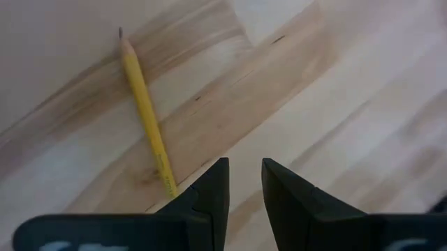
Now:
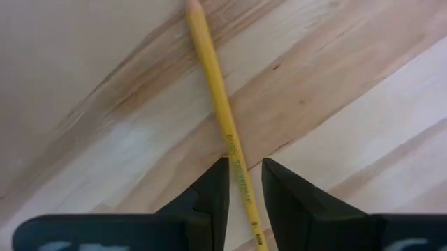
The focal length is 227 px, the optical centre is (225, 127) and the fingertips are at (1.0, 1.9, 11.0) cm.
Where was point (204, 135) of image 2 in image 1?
[138, 155]
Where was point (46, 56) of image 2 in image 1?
out of view
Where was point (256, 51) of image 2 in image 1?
[181, 86]
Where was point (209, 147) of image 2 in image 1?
[142, 165]
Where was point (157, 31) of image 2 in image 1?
[94, 66]
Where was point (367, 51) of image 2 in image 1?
[266, 88]
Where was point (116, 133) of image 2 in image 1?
[51, 154]
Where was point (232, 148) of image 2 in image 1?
[162, 166]
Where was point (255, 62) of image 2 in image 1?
[180, 94]
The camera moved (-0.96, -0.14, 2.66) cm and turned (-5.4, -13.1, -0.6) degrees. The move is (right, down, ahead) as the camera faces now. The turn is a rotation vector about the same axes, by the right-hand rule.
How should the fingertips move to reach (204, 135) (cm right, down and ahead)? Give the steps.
Same point in image 1: (138, 155)
Lens distortion: small, but there's too little parallax to triangulate reliably
Depth ≈ 12.0 cm
Right of the camera = (x − centre x) × depth ÷ focal length = (204 − 225) × 12.0 ÷ 227 = -1.1 cm
Down from the camera = (y − centre y) × depth ÷ focal length = (135 − 127) × 12.0 ÷ 227 = 0.4 cm
Offset = (right, down, depth) − fingertips = (-1.1, 0.4, 12.0) − (1.0, 1.9, 11.0) = (-2.1, -1.5, 1.0) cm
Between the fingers? maybe
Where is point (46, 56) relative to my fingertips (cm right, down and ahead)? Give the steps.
Same point in image 1: out of view, so can't triangulate
Depth ≈ 9.8 cm
Right of the camera ≈ -7.9 cm
Down from the camera ≈ -3.1 cm
Offset = (right, down, depth) − fingertips = (-7.9, -3.1, 9.8) − (1.0, 1.9, 11.0) = (-8.9, -5.0, -1.2) cm
Between the fingers? no
